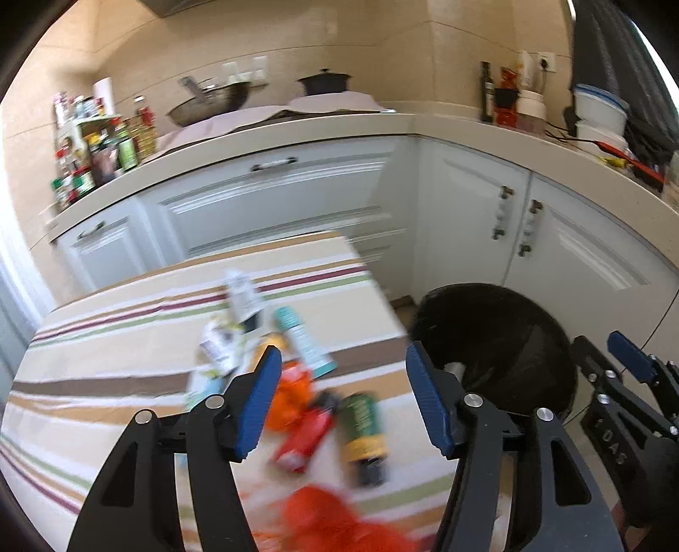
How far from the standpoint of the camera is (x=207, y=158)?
0.508 m

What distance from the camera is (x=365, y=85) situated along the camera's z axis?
0.940 metres

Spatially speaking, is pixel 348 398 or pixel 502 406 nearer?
pixel 348 398

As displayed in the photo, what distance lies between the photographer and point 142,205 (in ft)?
1.702

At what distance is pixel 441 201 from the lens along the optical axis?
2.118 ft

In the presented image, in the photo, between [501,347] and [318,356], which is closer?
[318,356]

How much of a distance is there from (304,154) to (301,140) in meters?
0.042

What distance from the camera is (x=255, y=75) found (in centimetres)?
74.9

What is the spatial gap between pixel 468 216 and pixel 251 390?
0.615 meters

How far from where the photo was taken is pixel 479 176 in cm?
48.0

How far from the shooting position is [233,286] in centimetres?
28.4

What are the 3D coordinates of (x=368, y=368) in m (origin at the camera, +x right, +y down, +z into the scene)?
(0.022, 0.071, 0.216)

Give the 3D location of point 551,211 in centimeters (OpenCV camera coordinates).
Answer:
(36.1, -12.8, 32.9)

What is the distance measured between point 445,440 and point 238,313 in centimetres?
23.9

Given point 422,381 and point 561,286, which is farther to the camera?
point 561,286

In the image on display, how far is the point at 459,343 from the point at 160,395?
1.498 ft

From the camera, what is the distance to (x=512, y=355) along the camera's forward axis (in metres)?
0.372

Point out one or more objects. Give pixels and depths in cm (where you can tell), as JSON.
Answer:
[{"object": "black pot", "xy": [324, 80], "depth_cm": 67.2}, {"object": "striped tablecloth", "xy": [106, 340]}, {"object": "wok", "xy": [211, 102], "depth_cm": 56.1}, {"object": "red packet", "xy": [303, 433], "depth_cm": 15.4}, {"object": "teal tube", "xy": [303, 342], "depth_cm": 23.3}, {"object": "red bag", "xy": [334, 517]}]
